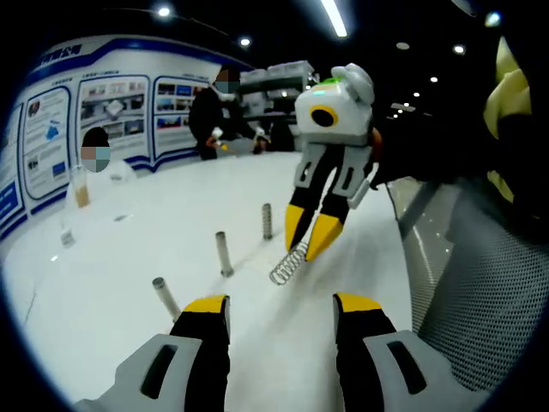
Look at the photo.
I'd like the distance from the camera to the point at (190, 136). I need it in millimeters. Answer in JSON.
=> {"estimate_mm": 2191}
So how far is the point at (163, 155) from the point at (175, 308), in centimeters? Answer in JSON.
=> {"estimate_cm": 238.4}
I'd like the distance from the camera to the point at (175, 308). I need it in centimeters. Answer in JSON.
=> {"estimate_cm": 12.8}
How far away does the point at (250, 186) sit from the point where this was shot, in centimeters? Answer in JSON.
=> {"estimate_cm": 57.8}
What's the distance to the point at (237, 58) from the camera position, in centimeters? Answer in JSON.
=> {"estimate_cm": 236.5}
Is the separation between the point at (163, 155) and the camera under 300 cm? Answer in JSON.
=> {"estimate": true}
